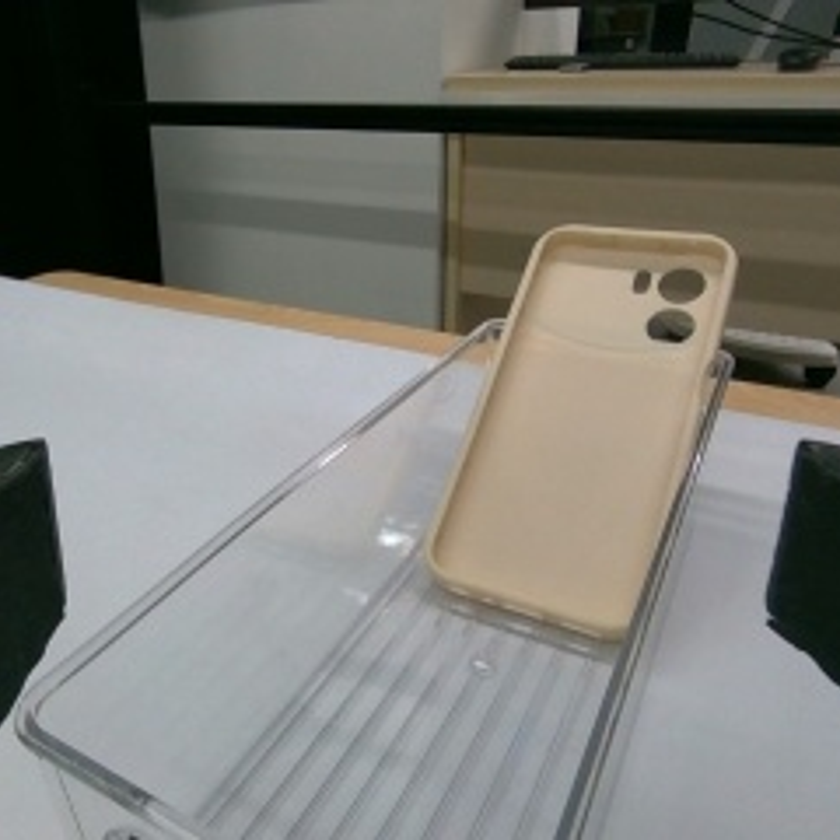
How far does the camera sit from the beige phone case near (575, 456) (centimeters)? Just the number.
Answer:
27.9
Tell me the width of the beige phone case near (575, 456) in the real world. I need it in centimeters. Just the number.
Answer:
8.1
